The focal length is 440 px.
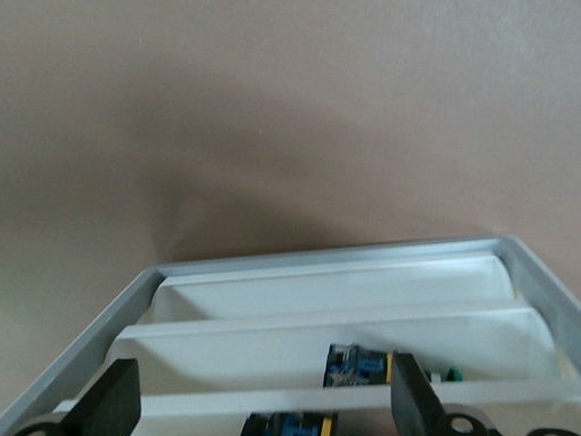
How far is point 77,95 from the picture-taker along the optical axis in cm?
32.3

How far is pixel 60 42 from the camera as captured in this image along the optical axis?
310 millimetres

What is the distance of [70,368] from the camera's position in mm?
248

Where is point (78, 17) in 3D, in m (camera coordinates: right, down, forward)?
(-0.150, -0.141, 0.302)

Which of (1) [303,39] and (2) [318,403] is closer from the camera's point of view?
(2) [318,403]

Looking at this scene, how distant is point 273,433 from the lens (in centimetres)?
18.9

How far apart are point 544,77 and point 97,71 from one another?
0.31 metres

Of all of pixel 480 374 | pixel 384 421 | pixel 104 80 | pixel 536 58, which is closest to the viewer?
pixel 384 421

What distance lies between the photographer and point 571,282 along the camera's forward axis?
1.039 feet

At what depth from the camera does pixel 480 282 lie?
297 mm

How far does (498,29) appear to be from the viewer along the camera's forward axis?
26.6cm

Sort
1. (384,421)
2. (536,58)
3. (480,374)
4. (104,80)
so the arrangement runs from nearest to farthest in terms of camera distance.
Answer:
(384,421) → (480,374) → (536,58) → (104,80)

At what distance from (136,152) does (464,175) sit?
24.2 centimetres

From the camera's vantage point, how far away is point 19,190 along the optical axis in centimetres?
36.0

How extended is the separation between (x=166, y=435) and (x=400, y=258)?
0.19m

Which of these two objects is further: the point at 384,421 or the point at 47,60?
the point at 47,60

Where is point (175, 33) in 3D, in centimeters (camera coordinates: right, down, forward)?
(-8.0, -12.7, 29.6)

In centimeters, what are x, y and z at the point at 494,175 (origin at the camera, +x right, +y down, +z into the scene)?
(14.1, -3.0, 29.8)

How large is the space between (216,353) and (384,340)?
0.10m

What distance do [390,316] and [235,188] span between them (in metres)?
0.15

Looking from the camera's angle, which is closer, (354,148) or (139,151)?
(354,148)

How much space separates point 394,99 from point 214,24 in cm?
13.2

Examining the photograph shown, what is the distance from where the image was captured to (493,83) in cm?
27.8
